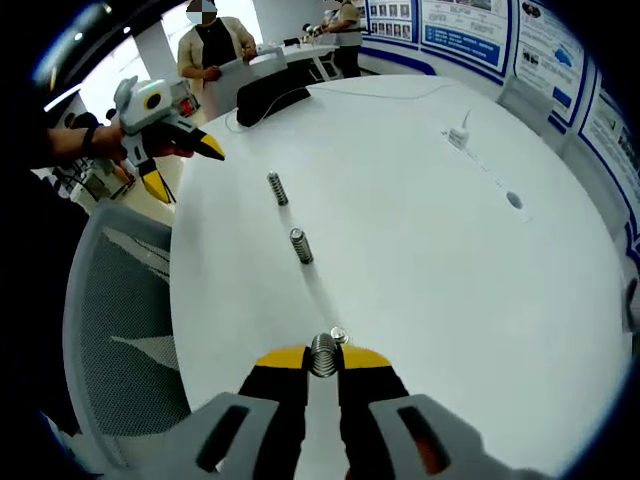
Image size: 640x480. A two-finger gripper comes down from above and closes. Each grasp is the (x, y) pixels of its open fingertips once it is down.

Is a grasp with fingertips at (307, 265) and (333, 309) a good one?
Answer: No

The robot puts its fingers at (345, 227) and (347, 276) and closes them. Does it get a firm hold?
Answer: No

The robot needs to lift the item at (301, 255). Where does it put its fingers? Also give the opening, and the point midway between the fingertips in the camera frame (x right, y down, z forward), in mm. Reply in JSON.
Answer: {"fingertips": [[287, 255], [318, 242]], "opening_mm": 36, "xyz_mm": [-23, 2, 229]}

